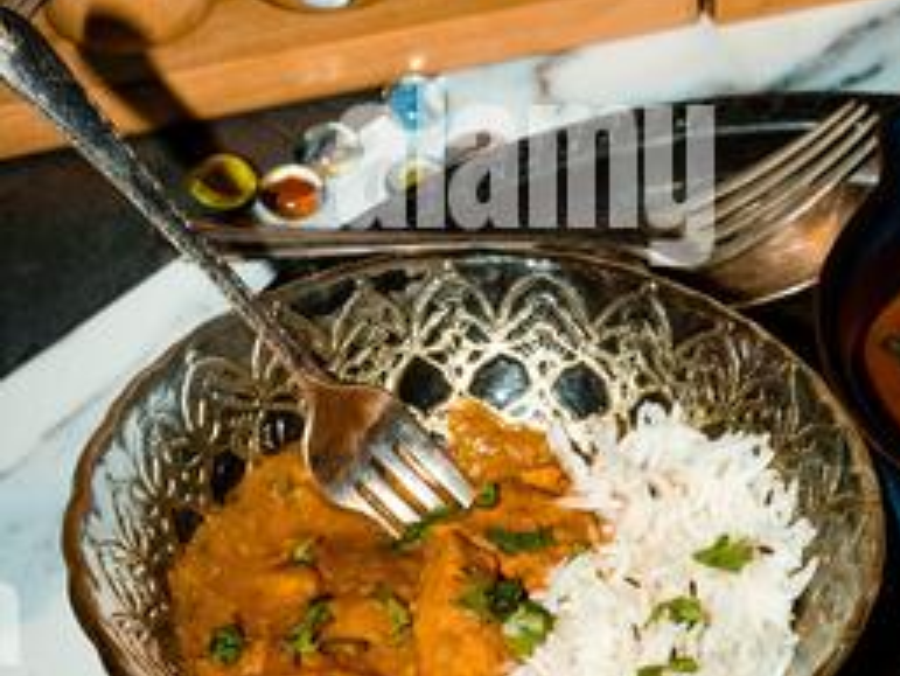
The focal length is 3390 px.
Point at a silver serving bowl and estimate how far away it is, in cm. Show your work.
Location: (442, 362)
Opposite edges: (71, 516), (856, 439)
Size in pixels = sqrt((856 - 71)^2 + (516 - 439)^2) = 789 px
Real size ≈ 16.9 cm
Distance = focal length * real size / size in pixels = 3390 * 16.9 / 789 = 72.6 cm
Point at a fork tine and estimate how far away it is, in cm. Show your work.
Location: (789, 159)
Opposite edges: (716, 208), (866, 106)
Size in pixels = sqrt((866 - 716)^2 + (208 - 106)^2) = 181 px
Real size ≈ 4.3 cm
Distance = focal length * real size / size in pixels = 3390 * 4.3 / 181 = 80.5 cm
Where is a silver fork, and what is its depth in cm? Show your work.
Location: (674, 250)
Opposite edges: (218, 243), (863, 166)
Size in pixels = sqrt((863 - 218)^2 + (243 - 166)^2) = 650 px
Real size ≈ 15.2 cm
Distance = focal length * real size / size in pixels = 3390 * 15.2 / 650 = 79.3 cm
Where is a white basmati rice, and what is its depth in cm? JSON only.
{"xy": [625, 628], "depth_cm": 68.3}
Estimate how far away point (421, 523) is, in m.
0.709
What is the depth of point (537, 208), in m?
0.812
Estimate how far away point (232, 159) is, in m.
0.864
